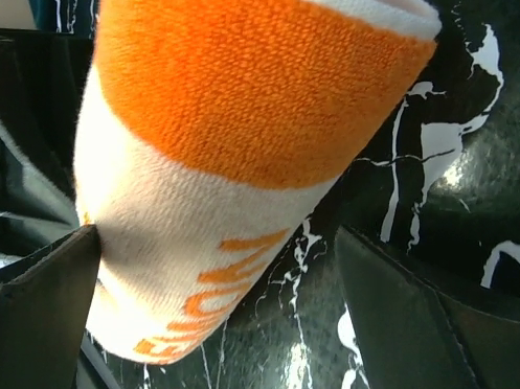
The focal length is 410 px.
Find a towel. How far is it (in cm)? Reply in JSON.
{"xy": [257, 49], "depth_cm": 8.9}
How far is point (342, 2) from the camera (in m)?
0.084
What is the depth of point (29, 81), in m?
0.191
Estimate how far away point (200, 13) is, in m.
0.088
